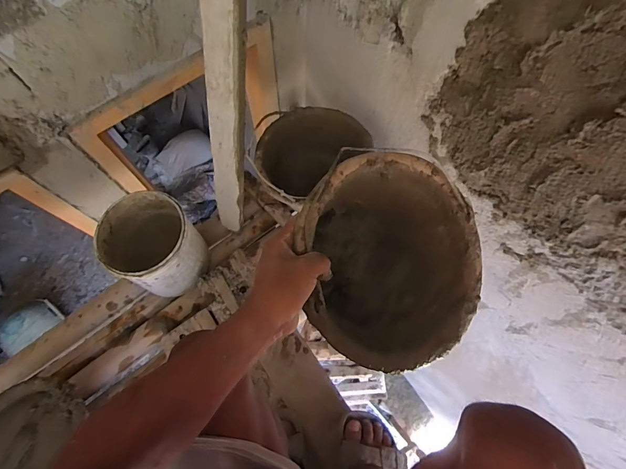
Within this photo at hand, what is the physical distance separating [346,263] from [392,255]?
7.9 centimetres

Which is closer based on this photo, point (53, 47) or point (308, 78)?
point (53, 47)

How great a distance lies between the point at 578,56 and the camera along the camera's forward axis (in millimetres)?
456

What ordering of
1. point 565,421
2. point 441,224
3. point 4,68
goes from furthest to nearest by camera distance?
point 565,421 > point 4,68 > point 441,224

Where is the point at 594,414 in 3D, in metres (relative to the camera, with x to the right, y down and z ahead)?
(0.632, 0.408, 0.871)

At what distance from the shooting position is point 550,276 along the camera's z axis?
2.334ft

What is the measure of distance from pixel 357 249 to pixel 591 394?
691 mm

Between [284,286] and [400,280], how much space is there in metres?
0.27

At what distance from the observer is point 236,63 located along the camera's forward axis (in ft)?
1.83

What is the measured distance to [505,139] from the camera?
611 millimetres

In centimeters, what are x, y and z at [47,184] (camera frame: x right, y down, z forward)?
(-63.4, -11.8, 81.8)

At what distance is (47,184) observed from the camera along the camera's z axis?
0.82 metres

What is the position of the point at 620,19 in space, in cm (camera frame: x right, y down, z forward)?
(31.5, -22.2, 39.9)

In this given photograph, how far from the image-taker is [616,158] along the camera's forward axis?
49.2 centimetres

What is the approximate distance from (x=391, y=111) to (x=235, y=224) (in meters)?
0.44

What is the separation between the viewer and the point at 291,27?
0.88m

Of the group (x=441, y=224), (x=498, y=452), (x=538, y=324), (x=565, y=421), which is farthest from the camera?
(x=565, y=421)

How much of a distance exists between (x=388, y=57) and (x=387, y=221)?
352 millimetres

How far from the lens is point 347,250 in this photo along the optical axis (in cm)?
54.7

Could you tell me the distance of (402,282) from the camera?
556 mm

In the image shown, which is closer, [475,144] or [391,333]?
[391,333]

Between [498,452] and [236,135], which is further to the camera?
[236,135]

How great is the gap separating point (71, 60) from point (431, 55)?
645 mm
